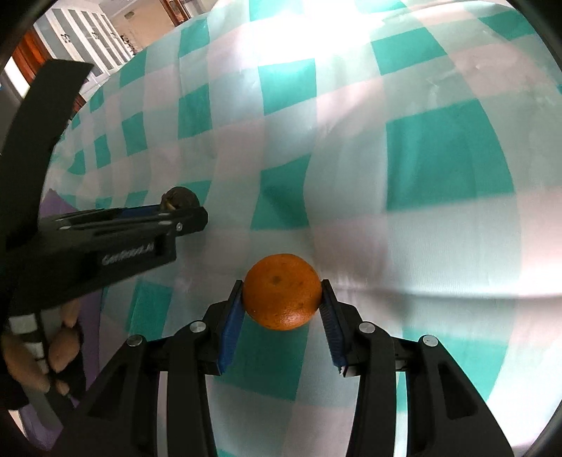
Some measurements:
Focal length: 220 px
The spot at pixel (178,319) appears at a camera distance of 14.4 centimeters.
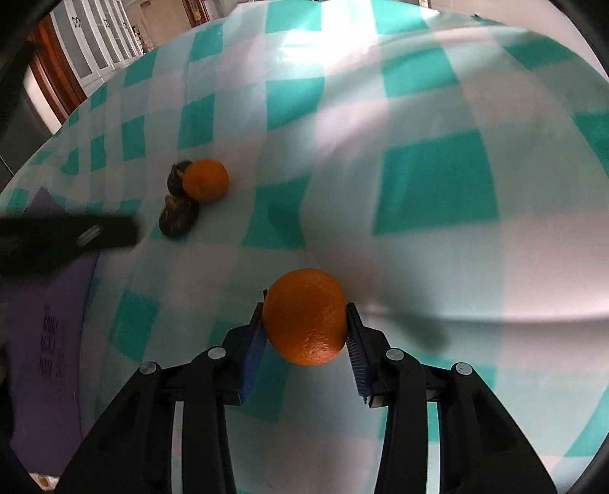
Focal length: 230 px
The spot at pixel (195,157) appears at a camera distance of 21.0 centimeters.
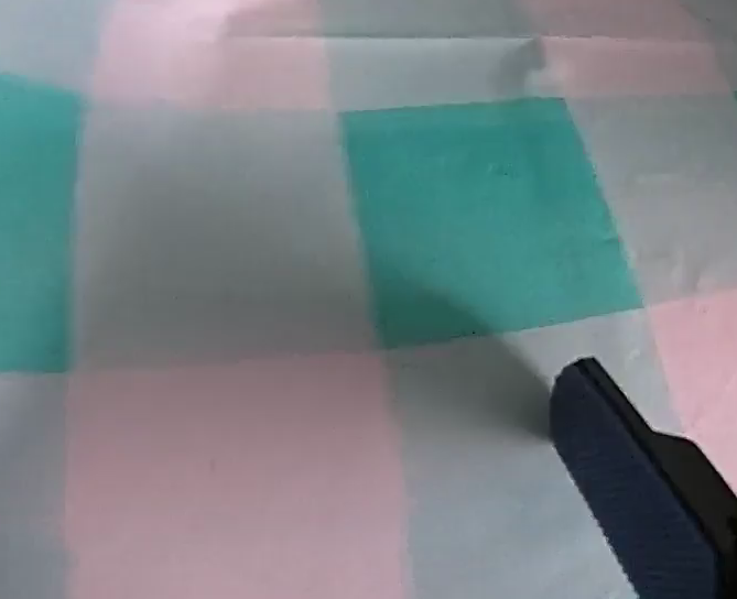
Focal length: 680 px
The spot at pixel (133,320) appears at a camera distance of 12.6 centimeters.
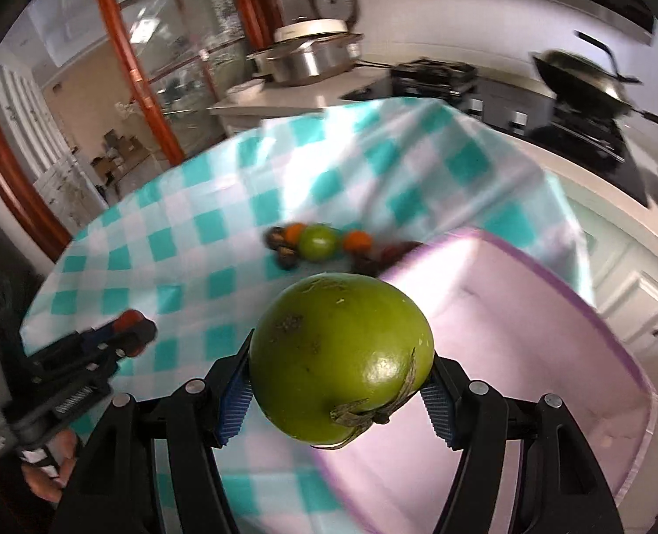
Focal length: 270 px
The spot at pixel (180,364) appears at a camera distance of 35.7 centimeters.
